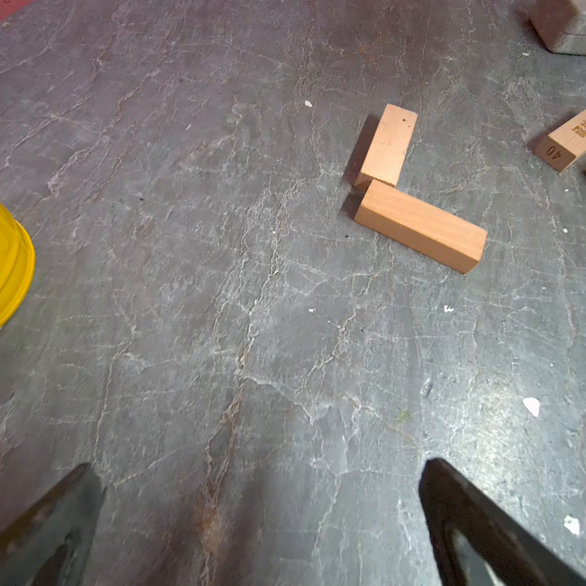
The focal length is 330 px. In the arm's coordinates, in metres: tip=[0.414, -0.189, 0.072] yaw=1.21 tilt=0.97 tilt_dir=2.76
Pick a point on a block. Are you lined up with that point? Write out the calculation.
Block: at (396, 214)
Spot straight below the gripper: (257, 478)
Gap right in the image: about 0.086 m
Gap up in the image: about 0.135 m
Image right, in the arm's axes = (cos(yaw), sin(yaw)) = (cos(1.21), sin(1.21)) = (0.353, 0.936)
Image up, in the arm's axes = (-sin(yaw), cos(yaw)) = (-0.936, 0.353)
Move = gap right * image right + gap up * image up = 0.086 * (0.353, 0.936) + 0.135 * (-0.936, 0.353) = (-0.096, 0.128) m
New position = tip + move = (0.414, -0.189) + (-0.096, 0.128) = (0.318, -0.061) m
Distance to move = sqrt((-0.096)^2 + 0.128^2) = 0.160 m
Lined up (within 0.02 m)? 0.160 >= 0.02, so no
